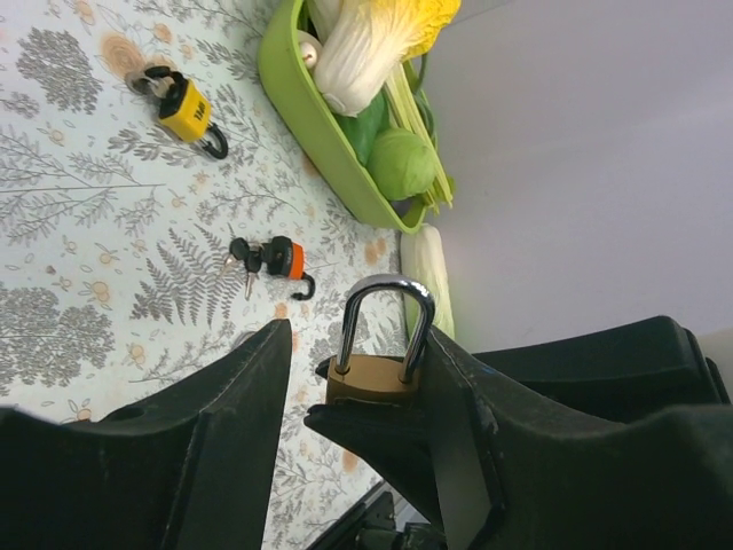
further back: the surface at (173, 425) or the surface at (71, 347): the surface at (71, 347)
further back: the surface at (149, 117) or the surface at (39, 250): the surface at (149, 117)
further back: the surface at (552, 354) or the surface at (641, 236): the surface at (641, 236)
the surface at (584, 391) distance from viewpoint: 15 centimetres
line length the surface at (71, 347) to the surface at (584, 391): 34 centimetres
